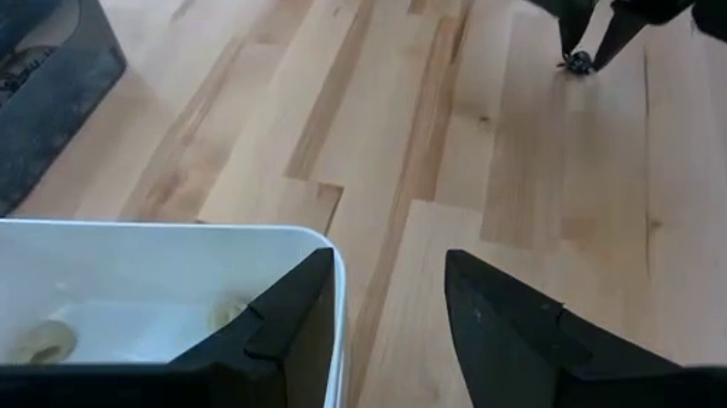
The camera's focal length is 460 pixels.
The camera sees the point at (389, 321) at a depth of 24.5 cm.
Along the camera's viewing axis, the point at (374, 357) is 23.5 cm out.
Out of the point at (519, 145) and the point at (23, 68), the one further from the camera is the point at (23, 68).
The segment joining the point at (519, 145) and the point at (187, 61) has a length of 27.7 cm.
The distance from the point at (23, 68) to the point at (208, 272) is 32.2 cm.
